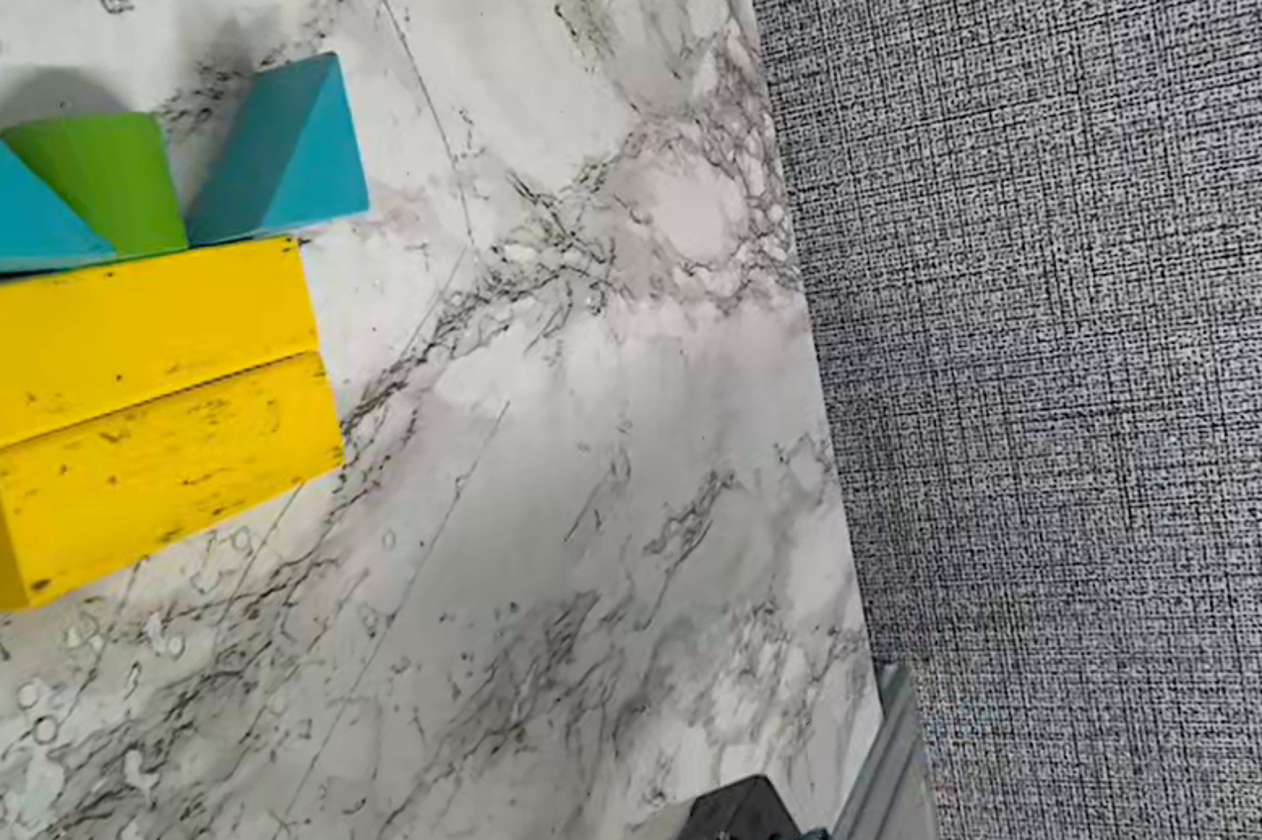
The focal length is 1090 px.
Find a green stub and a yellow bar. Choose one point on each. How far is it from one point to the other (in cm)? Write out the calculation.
Green stub: at (98, 154), depth ≈ 23.1 cm
Yellow bar: at (86, 500), depth ≈ 22.2 cm
Gap across the image ≈ 6.7 cm
Depth gap = 23.1 − 22.2 = 0.9 cm
Distance = √(gap across the image² + depth gap²) = √(6.7² + 0.9²) = 6.8 cm
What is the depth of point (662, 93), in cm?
52.1
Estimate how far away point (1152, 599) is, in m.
0.672
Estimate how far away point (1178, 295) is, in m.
0.636
